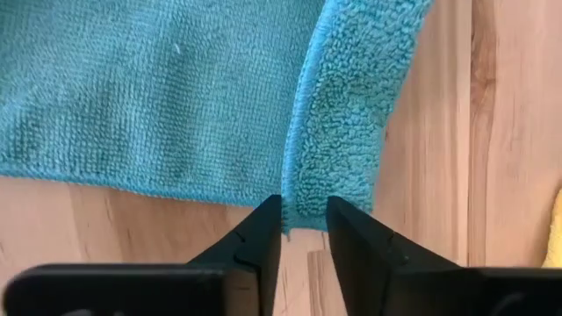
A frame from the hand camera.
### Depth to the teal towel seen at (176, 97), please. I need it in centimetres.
10.4

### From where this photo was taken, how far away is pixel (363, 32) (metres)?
0.103

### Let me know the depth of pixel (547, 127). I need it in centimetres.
15.6

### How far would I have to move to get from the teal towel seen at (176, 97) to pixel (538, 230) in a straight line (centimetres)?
20.6

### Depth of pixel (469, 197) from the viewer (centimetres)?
14.8

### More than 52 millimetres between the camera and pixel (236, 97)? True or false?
true

